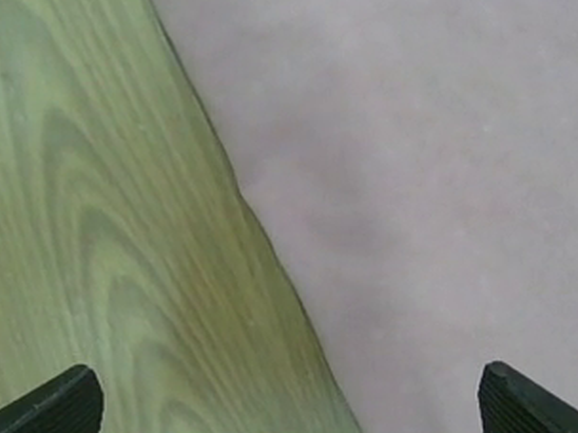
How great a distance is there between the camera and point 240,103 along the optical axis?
0.21 meters

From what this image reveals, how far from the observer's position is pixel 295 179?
218 millimetres

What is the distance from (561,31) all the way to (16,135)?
0.523 ft

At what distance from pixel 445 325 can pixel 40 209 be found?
0.12 metres

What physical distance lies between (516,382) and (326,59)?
0.12 m

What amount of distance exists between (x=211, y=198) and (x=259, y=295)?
0.03 metres

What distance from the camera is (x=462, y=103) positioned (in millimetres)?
219

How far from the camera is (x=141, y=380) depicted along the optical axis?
22.2cm

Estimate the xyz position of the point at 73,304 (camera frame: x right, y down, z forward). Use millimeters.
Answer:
(-63, 26, 220)

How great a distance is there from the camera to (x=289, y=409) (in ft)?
0.73

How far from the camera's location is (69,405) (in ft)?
0.42

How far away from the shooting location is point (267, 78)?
21.6 centimetres

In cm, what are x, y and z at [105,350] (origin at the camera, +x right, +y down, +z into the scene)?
(-5.4, 4.0, 22.1)

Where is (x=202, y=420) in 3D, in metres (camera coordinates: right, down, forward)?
(-0.026, 0.062, 0.223)

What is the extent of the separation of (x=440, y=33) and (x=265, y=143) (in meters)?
0.06

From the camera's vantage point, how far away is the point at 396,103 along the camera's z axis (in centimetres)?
21.8

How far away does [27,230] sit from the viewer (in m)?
0.22

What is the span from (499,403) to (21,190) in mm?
149
